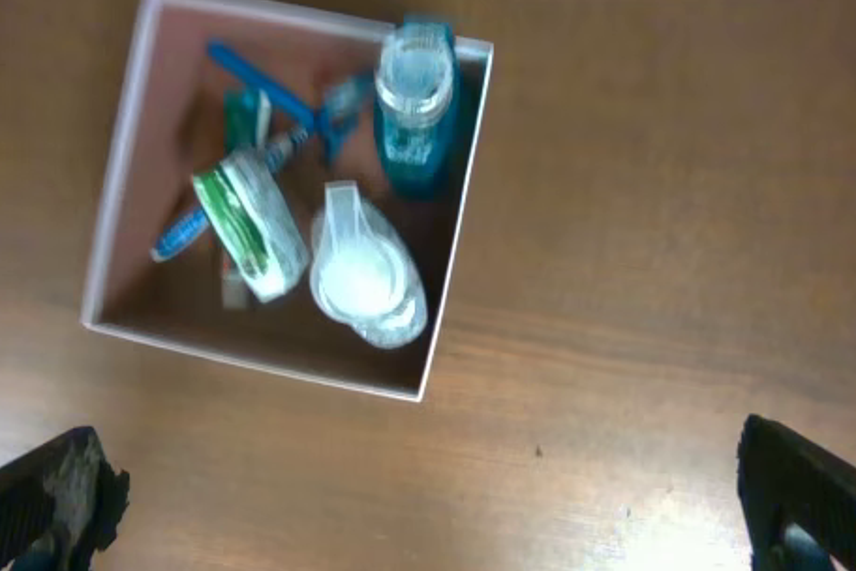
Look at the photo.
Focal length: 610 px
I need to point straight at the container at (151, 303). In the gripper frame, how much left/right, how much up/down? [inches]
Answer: 6.6 inches to the left; 5.4 inches down
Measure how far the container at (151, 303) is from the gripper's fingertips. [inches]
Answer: about 13.9 inches
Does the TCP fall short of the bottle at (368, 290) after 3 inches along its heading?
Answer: yep
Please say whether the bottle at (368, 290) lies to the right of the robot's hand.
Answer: nope
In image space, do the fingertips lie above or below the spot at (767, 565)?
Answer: above
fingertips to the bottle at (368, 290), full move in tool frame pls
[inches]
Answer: 0.5 inches to the left; 2.3 inches down; 6.2 inches forward
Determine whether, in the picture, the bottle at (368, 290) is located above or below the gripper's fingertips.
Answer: above
